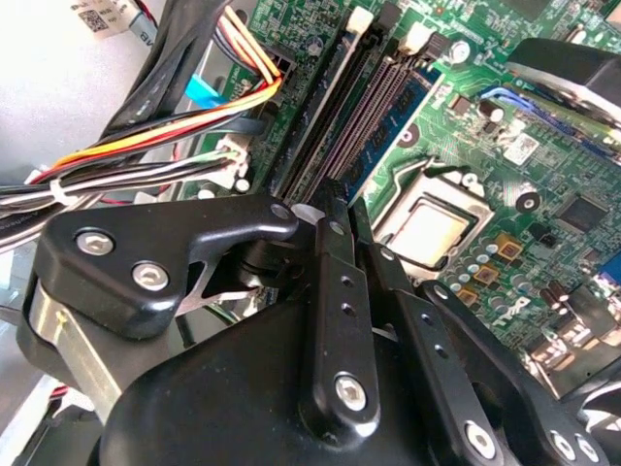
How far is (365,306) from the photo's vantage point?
0.301 feet

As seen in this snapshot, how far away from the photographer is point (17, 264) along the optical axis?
0.160 m

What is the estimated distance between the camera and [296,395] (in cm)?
6.9

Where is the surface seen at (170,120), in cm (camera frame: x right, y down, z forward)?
(-4.4, -3.4, 12.1)

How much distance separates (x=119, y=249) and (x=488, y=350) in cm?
9.4

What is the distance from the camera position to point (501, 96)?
15.0cm

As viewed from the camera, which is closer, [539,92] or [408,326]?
[408,326]

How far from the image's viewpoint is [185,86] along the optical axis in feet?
0.389

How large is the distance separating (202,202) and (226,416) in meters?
0.058

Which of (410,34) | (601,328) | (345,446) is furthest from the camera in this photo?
(601,328)

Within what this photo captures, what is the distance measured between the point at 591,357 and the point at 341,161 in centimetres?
19.8

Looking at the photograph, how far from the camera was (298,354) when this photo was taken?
7.8 cm

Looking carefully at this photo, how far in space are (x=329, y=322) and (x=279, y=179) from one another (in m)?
0.098

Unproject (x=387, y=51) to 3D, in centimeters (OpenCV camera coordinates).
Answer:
(3.1, -7.0, 14.9)

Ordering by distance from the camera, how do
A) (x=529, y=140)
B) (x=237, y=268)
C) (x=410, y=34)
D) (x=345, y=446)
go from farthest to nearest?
1. (x=529, y=140)
2. (x=410, y=34)
3. (x=237, y=268)
4. (x=345, y=446)

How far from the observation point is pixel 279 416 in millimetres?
64

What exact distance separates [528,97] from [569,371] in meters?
0.187

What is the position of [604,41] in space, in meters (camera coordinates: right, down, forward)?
(0.118, -0.076, 0.152)

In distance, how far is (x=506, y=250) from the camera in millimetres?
200

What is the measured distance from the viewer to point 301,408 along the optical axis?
66 millimetres

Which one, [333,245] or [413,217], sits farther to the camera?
[413,217]

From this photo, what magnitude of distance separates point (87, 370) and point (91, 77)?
155 millimetres

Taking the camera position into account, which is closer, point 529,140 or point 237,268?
point 237,268
